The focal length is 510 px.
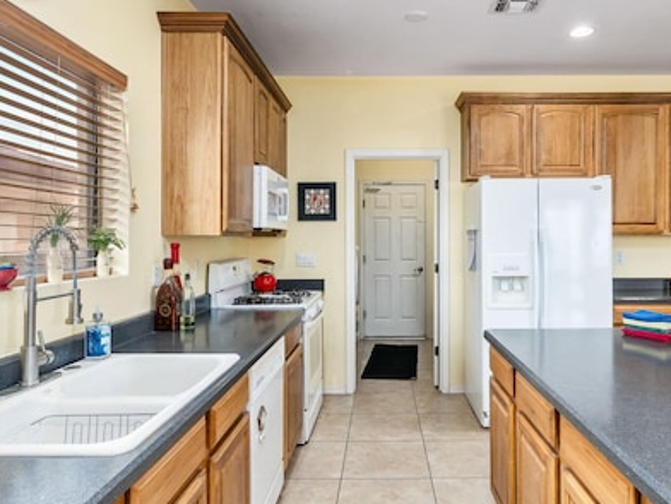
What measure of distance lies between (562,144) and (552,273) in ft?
3.42

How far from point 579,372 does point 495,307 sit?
1.90 metres

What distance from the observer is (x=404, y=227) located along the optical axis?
652 centimetres

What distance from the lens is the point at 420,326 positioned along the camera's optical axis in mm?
6525

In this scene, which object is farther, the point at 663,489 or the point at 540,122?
the point at 540,122

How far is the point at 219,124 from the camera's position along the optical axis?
2561 mm

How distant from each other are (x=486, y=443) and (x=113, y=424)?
2.37 m

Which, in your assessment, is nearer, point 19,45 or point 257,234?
point 19,45

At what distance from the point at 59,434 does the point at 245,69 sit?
2084mm

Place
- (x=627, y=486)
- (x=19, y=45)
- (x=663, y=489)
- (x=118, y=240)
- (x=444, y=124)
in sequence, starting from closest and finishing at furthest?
(x=663, y=489), (x=627, y=486), (x=19, y=45), (x=118, y=240), (x=444, y=124)

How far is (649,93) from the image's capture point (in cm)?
360

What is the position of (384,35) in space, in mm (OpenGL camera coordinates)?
(329, 1405, -3297)

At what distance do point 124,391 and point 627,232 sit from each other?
3.51 m

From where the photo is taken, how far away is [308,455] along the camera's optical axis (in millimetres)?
3092

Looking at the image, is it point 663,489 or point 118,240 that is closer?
point 663,489

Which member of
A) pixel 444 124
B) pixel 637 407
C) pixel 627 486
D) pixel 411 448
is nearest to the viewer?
pixel 627 486

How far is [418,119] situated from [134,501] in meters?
3.60

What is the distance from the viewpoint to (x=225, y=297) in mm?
3432

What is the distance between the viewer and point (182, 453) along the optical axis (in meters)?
1.35

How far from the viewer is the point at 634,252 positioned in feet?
13.0

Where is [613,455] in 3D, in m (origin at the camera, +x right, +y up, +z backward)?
(0.57, -0.41, -0.98)

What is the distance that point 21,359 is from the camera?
157 centimetres

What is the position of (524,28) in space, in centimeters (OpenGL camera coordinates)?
(120, 141, -311)
